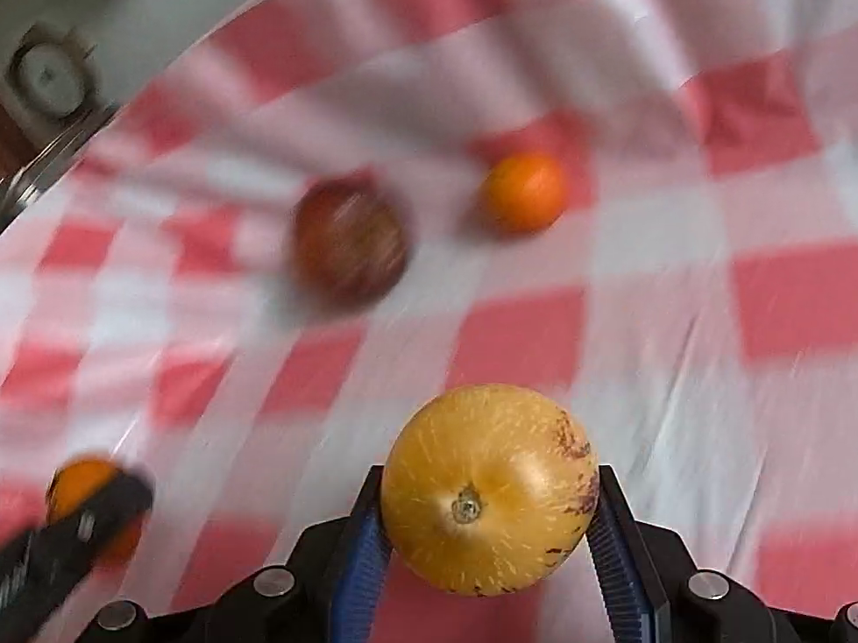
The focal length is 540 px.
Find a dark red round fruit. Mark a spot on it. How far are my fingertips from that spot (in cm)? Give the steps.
Where the fingertips would meet: at (493, 497), depth ≈ 12.9 cm
Dark red round fruit: at (348, 231), depth ≈ 25.1 cm
Ahead = object depth - fingertip depth = 25.1 - 12.9 = 12.2 cm
Right of the fingertips ≈ -6.9 cm
Down from the fingertips ≈ -9.3 cm
Straight-line distance = √(ahead² + right² + down²) = √(12.2² + (-6.9)² + (-9.3)²) = 16.8 cm
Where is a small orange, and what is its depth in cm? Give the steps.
Position in the image: (528, 187)
Edges: (481, 192), (568, 192)
Size in the image = 568 - 481 = 87 px
Real size ≈ 4.1 cm
Distance from the camera = focal length × real size / size in the image = 540 × 4.1 / 87 = 25.4 cm
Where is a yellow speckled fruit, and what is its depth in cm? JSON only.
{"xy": [489, 488], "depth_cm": 9.3}
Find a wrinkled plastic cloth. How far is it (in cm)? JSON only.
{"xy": [849, 69], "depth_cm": 17.8}
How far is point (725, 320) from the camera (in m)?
0.174
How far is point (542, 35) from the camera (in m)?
0.208
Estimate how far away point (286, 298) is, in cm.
32.8
